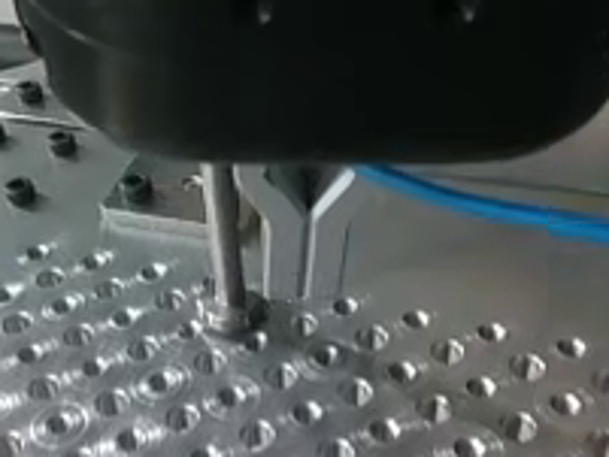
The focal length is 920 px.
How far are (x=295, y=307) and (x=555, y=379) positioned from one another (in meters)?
0.072

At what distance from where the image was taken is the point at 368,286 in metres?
0.272

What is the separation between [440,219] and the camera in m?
0.295

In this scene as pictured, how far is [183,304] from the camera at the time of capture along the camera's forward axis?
0.884ft

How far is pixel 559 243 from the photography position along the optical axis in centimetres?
28.3

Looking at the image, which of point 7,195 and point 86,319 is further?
point 7,195

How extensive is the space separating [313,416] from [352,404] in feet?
0.035

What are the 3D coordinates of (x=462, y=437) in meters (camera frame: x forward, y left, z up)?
(0.230, -0.038, -0.051)

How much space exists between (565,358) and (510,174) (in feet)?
0.266

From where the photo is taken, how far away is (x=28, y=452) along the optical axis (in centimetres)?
23.0

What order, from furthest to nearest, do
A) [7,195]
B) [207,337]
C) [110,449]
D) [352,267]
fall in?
1. [7,195]
2. [352,267]
3. [207,337]
4. [110,449]

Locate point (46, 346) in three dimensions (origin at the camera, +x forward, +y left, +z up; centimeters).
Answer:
(25.8, 7.3, -3.4)

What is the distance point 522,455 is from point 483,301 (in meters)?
0.052

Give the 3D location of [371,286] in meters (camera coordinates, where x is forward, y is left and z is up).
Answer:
(0.272, -0.019, -0.017)

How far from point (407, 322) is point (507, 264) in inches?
1.44

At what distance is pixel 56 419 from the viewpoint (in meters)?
0.238

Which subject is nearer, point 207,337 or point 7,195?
point 207,337

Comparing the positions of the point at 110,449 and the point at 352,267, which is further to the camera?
the point at 352,267

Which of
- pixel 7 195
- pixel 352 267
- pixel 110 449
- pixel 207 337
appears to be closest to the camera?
pixel 110 449

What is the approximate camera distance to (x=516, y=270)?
0.901 feet

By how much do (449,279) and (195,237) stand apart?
8.0 cm

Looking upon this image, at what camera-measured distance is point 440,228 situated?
0.291 m

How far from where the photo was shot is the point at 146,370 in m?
0.249
